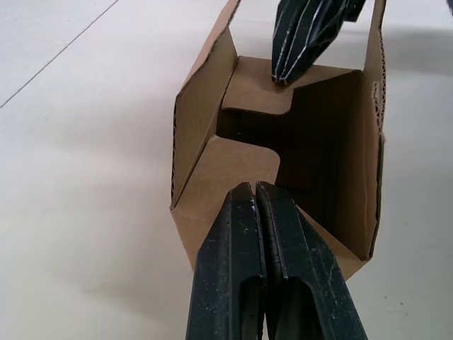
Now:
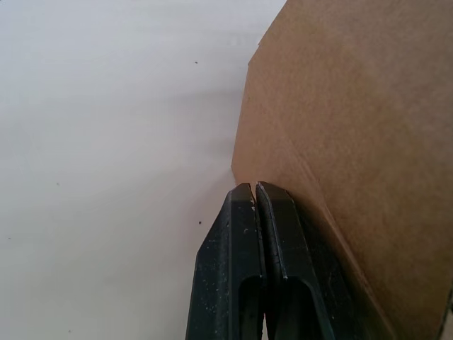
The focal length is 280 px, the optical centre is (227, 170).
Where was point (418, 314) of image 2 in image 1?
on the gripper
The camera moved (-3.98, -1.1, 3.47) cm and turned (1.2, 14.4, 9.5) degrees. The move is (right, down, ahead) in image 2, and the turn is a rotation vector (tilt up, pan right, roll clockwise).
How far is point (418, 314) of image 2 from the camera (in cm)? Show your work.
Same point in image 1: it moves with the camera, so can't triangulate
Depth ≈ 5.2 cm
